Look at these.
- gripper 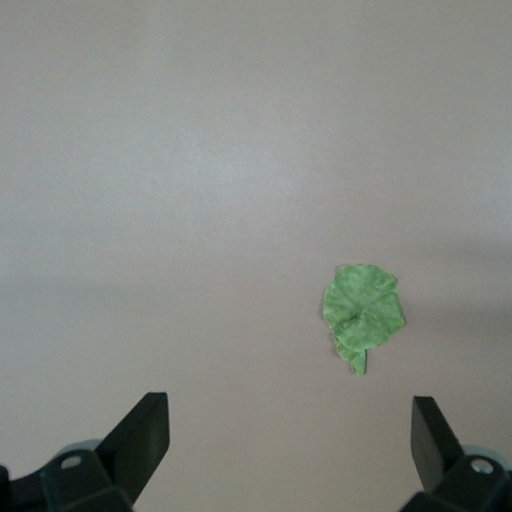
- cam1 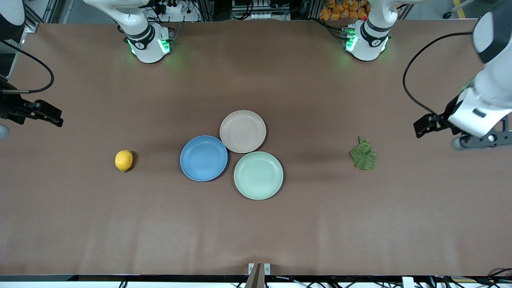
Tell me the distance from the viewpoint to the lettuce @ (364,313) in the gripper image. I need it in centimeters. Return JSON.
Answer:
{"result_cm": 55.0}
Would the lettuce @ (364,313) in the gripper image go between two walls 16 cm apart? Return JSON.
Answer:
{"result": true}
